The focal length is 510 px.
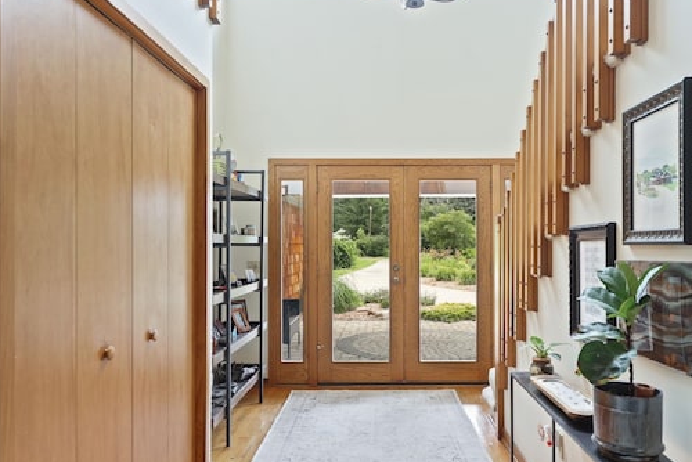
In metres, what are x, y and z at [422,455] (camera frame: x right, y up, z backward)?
(0.45, -1.32, -2.96)

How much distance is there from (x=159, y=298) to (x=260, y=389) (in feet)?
6.91

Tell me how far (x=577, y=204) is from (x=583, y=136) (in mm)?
300

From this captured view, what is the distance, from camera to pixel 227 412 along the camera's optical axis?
126 inches

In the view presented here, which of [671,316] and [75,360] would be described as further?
[75,360]

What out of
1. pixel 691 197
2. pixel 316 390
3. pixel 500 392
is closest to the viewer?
pixel 691 197

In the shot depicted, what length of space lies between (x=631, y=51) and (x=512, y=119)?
2.82 m

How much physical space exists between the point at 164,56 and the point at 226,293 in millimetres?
1442

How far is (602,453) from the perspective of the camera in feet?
4.69

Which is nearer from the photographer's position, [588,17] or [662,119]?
[662,119]

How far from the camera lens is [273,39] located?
15.1ft

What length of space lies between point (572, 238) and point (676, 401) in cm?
86

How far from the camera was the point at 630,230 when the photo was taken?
1.66m

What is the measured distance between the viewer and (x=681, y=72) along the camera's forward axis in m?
1.40

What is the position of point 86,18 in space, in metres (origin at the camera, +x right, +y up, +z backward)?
(-0.84, 0.69, -1.72)

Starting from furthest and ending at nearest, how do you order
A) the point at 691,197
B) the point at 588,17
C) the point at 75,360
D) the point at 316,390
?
the point at 316,390 > the point at 588,17 > the point at 75,360 > the point at 691,197

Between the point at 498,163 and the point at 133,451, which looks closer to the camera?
the point at 133,451

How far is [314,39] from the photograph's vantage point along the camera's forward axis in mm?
4581

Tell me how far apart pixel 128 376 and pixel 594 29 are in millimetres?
2235

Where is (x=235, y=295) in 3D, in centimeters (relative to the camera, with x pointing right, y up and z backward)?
(-72, -42, -341)

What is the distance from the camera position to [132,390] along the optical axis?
2.02 m

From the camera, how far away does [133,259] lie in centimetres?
202

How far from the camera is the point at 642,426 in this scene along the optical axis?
135 cm
